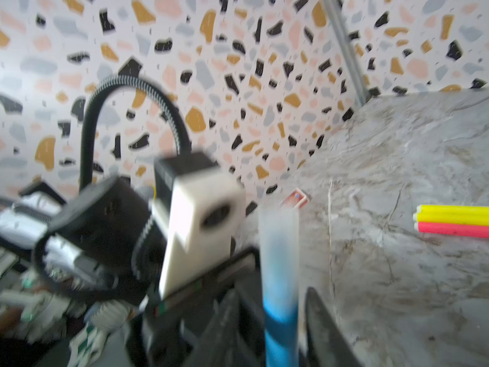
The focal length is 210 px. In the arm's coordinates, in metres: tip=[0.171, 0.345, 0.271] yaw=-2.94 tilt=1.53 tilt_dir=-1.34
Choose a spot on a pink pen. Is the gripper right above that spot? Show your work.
Pink pen: pixel (461, 230)
Spot straight below the gripper: below the image
Error right in the image ≈ 0.175 m
Error up in the image ≈ 0.159 m
Image right, in the arm's axes = (cos(yaw), sin(yaw)) = (cos(-2.94), sin(-2.94)) = (-0.980, -0.200)
Image up, in the arm's axes = (-sin(yaw), cos(yaw)) = (0.200, -0.980)
Move = error right · image right + error up · image up = 0.175 · (-0.980, -0.200) + 0.159 · (0.200, -0.980) = (-0.140, -0.191) m
Goal = tip + move = (0.171, 0.345) + (-0.140, -0.191) = (0.031, 0.154) m
Distance to move = √((-0.140)² + (-0.191)²) = 0.237 m
Lined up (within 0.02 m)? 0.237 ≥ 0.02, so no
